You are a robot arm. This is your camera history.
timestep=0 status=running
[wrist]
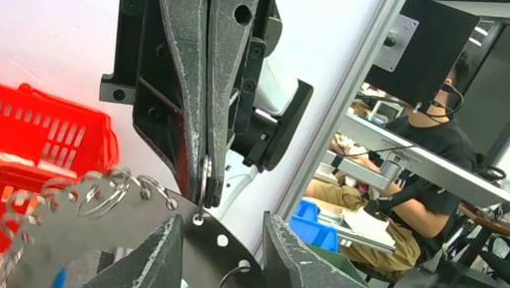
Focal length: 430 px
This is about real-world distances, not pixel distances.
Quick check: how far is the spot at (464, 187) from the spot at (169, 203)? 0.932 m
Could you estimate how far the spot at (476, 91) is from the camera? 5.028 m
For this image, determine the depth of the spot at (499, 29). 5.178 m
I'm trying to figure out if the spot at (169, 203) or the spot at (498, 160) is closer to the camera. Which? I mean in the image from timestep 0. the spot at (169, 203)
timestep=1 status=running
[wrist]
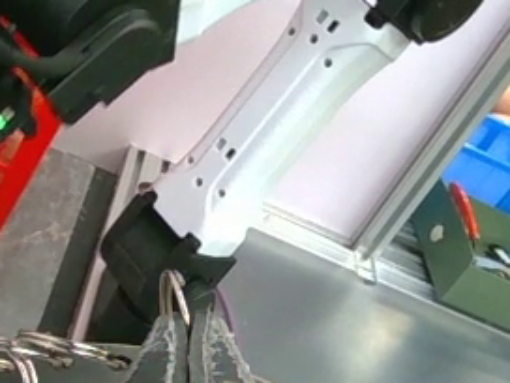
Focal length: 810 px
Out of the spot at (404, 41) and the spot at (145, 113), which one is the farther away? the spot at (145, 113)
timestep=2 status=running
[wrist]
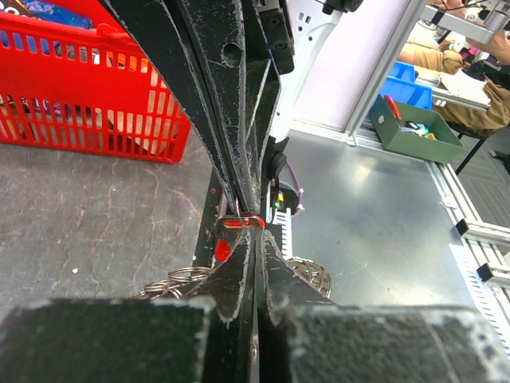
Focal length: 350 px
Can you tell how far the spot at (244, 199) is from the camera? 0.174 m
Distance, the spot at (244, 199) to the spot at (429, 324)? 0.144 m
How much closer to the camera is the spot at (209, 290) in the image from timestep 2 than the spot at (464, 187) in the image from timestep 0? 0.867 m
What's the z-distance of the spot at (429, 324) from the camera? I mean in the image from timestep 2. 0.032 m
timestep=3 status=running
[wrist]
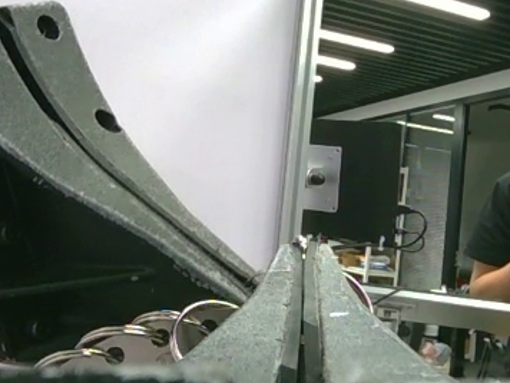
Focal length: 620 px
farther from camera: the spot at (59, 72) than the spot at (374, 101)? no
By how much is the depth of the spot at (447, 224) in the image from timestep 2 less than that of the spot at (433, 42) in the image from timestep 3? 3.864 m
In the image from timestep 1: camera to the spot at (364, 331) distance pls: 0.845 m
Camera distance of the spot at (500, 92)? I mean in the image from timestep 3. 4.825 m
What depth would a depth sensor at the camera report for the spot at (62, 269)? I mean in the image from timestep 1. 0.701 m
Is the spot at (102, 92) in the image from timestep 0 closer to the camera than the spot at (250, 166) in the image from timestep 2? no
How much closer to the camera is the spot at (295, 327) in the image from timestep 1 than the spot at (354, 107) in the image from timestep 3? 5.278 m
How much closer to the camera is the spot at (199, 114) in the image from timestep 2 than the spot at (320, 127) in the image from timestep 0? 0.702 m
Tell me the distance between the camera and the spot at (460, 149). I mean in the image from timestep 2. 0.858 m
